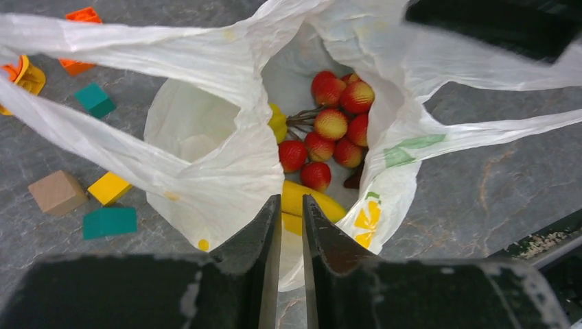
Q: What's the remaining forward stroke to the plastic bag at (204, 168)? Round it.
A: 0.04 meters
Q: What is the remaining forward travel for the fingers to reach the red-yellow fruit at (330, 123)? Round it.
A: 0.16 meters
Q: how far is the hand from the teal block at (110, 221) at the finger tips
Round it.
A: 0.23 meters
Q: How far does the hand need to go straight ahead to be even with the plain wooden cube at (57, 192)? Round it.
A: 0.08 meters
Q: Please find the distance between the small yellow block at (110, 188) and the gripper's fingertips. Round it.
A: 0.25 meters
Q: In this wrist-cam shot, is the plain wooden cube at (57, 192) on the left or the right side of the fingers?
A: left
